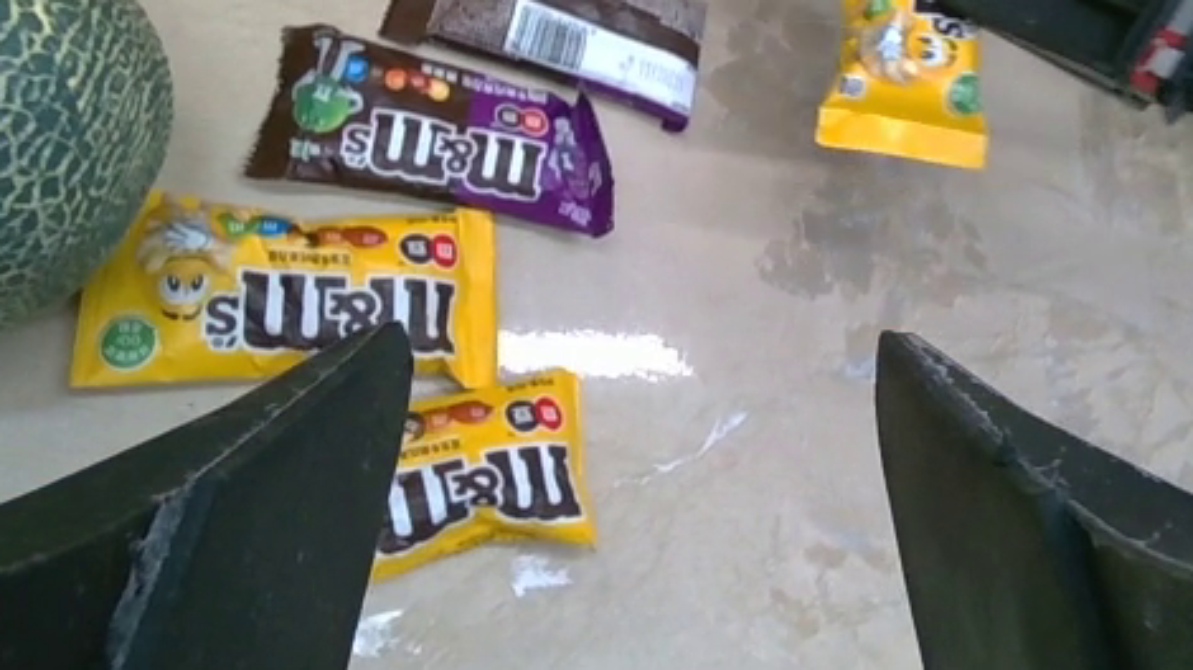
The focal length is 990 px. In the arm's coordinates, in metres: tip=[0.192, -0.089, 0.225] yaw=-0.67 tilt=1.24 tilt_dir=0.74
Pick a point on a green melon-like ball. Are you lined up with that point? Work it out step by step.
Green melon-like ball: pixel (13, 62)
Where the gripper would land, going straight down: (401, 471)
Error right in the picture ≈ -0.110 m
Error up in the picture ≈ 0.074 m
Picture right, in the arm's axes = (cos(yaw), sin(yaw)) = (cos(-0.67), sin(-0.67)) = (0.784, -0.621)
Picture up, in the arm's axes = (-sin(yaw), cos(yaw)) = (0.621, 0.784)
Move = error right × picture right + error up × picture up = -0.110 × (0.784, -0.621) + 0.074 × (0.621, 0.784) = (-0.040, 0.126) m
Target = tip + move = (0.192, -0.089) + (-0.040, 0.126) = (0.152, 0.037) m
Distance to move = √((-0.040)² + 0.126²) = 0.132 m
Lined up (within 0.02 m)? 0.132 ≥ 0.02, so no
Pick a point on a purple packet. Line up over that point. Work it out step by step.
Purple packet: pixel (369, 118)
Where the gripper would land, going straight down: (401, 471)
Error right in the picture ≈ -0.026 m
Error up in the picture ≈ 0.118 m
Picture right, in the arm's axes = (cos(yaw), sin(yaw)) = (cos(-0.67), sin(-0.67)) = (0.784, -0.621)
Picture up, in the arm's axes = (-sin(yaw), cos(yaw)) = (0.621, 0.784)
Move = error right × picture right + error up × picture up = -0.026 × (0.784, -0.621) + 0.118 × (0.621, 0.784) = (0.053, 0.109) m
Target = tip + move = (0.192, -0.089) + (0.053, 0.109) = (0.245, 0.020) m
Distance to move = √(0.053² + 0.109²) = 0.121 m
Lined up to begin with (within 0.02 m)? 0.121 ≥ 0.02, so no
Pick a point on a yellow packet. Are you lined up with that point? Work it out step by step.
Yellow packet: pixel (907, 95)
Where the gripper would land, going straight down: (401, 471)
Error right in the picture ≈ 0.148 m
Error up in the picture ≈ 0.127 m
Picture right, in the arm's axes = (cos(yaw), sin(yaw)) = (cos(-0.67), sin(-0.67)) = (0.784, -0.621)
Picture up, in the arm's axes = (-sin(yaw), cos(yaw)) = (0.621, 0.784)
Move = error right × picture right + error up × picture up = 0.148 × (0.784, -0.621) + 0.127 × (0.621, 0.784) = (0.195, 0.008) m
Target = tip + move = (0.192, -0.089) + (0.195, 0.008) = (0.387, -0.081) m
Distance to move = √(0.195² + 0.008²) = 0.195 m
Lined up (within 0.02 m)? 0.195 ≥ 0.02, so no
